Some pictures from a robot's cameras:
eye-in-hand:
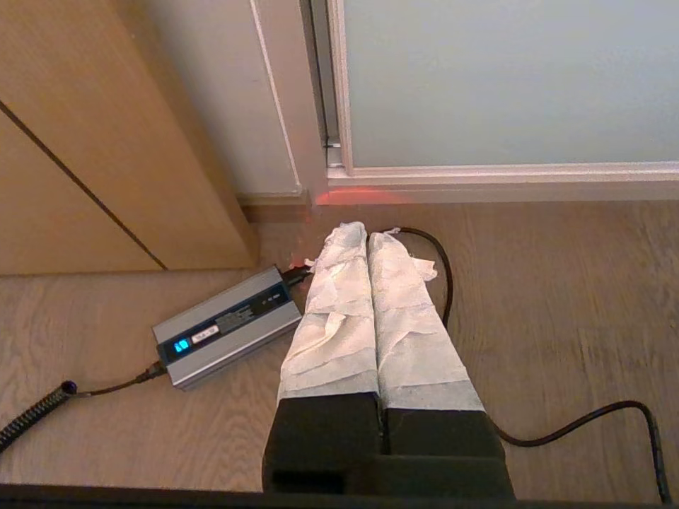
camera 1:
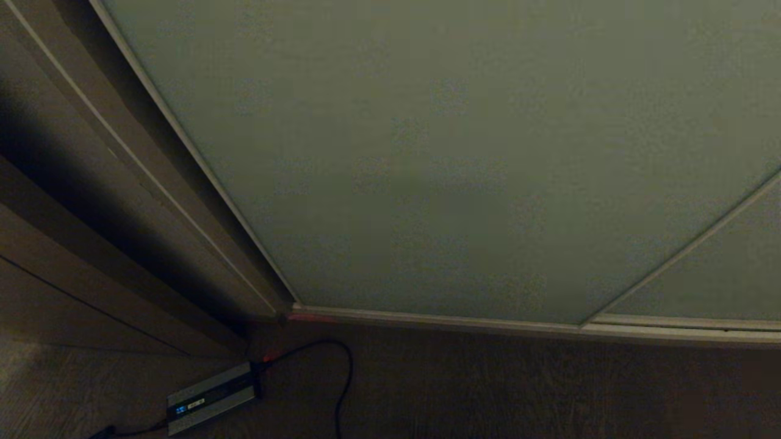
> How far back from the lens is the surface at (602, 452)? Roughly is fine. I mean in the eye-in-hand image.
0.66 meters
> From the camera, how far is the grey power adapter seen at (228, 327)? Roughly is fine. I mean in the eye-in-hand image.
0.71 meters
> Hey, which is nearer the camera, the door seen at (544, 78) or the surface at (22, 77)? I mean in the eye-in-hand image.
the surface at (22, 77)
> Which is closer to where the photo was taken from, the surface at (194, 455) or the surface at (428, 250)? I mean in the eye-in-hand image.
the surface at (194, 455)
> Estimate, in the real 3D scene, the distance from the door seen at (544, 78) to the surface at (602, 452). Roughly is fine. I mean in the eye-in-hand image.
0.52 meters
